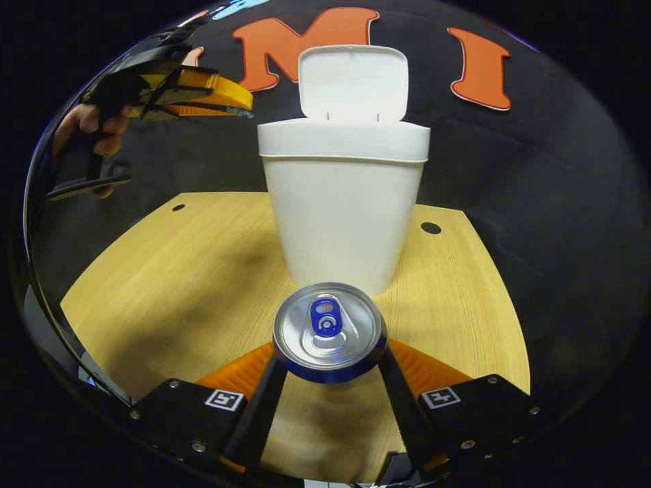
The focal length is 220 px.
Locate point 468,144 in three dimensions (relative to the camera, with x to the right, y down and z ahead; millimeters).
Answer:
(345, -280, 387)

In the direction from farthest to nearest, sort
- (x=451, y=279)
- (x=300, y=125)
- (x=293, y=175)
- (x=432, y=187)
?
(x=432, y=187) → (x=451, y=279) → (x=293, y=175) → (x=300, y=125)

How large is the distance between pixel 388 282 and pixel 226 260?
32.6 centimetres

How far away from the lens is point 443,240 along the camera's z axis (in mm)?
445

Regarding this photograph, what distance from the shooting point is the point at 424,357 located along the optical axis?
4.08 inches

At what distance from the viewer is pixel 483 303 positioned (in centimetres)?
29.4

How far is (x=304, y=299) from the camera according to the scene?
4.63 inches

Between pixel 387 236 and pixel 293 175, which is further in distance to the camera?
pixel 387 236

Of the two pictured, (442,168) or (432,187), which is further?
(432,187)

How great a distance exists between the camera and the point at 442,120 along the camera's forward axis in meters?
0.37

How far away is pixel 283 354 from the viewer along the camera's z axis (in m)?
0.10

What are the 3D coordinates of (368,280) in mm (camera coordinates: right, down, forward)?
(65, 62, 318)

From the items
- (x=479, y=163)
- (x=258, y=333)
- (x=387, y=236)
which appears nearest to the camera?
(x=387, y=236)

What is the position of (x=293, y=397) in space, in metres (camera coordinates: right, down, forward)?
(-0.041, 0.212, 0.200)

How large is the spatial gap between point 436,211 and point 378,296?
371 mm

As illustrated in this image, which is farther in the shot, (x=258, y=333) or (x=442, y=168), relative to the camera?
(x=442, y=168)

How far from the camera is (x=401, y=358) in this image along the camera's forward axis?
106 millimetres

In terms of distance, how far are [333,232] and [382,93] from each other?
0.961 feet

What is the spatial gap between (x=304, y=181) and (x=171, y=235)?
518mm

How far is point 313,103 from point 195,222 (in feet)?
1.62

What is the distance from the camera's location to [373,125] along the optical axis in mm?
177

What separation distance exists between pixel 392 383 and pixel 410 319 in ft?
0.74

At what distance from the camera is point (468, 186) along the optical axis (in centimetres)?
48.5
